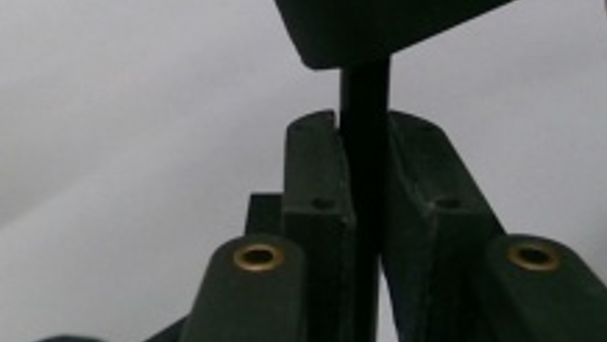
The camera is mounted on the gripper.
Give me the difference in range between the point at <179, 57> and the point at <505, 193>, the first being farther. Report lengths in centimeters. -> roughly 6.4 centimetres
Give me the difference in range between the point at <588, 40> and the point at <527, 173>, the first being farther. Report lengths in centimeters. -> roughly 5.9 centimetres
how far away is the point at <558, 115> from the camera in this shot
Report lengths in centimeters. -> roughly 27.1 centimetres
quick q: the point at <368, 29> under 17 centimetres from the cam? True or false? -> true
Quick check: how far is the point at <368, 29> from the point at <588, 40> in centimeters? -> roughly 27.2 centimetres
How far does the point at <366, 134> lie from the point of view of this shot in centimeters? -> roughly 9.5 centimetres
